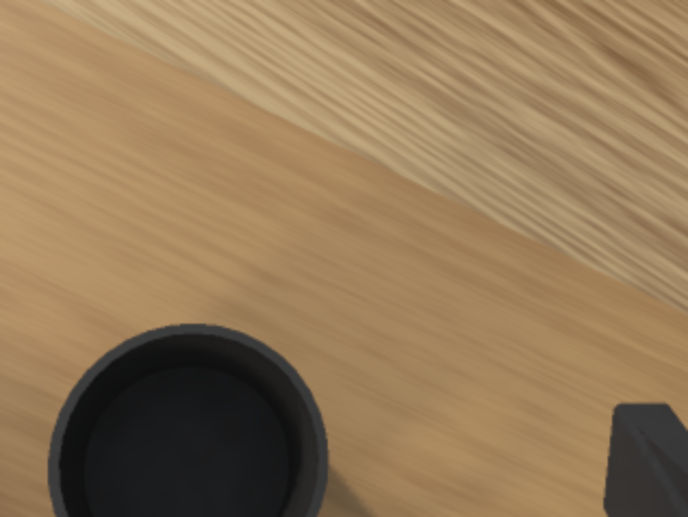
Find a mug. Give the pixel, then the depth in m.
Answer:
(196,472), 0.318 m

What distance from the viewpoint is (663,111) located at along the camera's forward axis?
0.400 m

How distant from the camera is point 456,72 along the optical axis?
0.386 meters

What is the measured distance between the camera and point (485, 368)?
0.352m

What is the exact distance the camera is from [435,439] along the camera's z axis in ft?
1.119

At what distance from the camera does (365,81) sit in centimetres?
37.7

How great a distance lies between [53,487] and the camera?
9.52 inches
